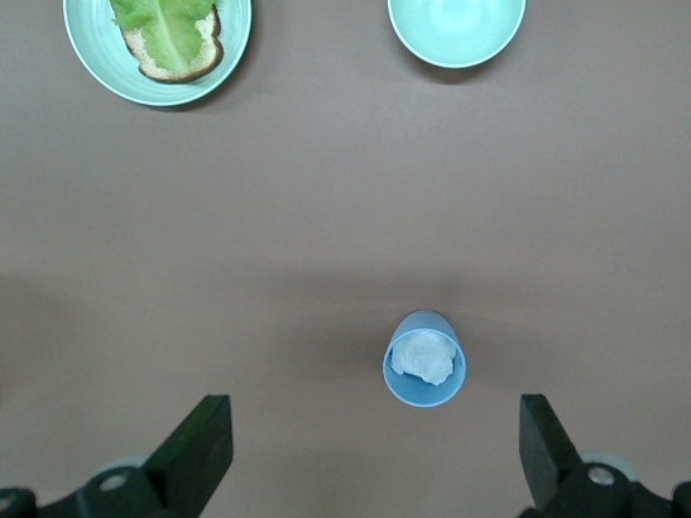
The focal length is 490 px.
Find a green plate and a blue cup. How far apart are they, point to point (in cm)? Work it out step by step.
Green plate: at (96, 38), depth ≈ 53.2 cm
Blue cup: at (408, 388), depth ≈ 50.2 cm
Gap across the image ≈ 50.6 cm
Depth gap = 53.2 - 50.2 = 3.0 cm
Total distance = √(gap across the image² + depth gap²) = √(50.6² + 3.0²) = 50.7 cm
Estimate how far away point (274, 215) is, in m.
0.559
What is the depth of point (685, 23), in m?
0.526
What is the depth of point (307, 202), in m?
0.556
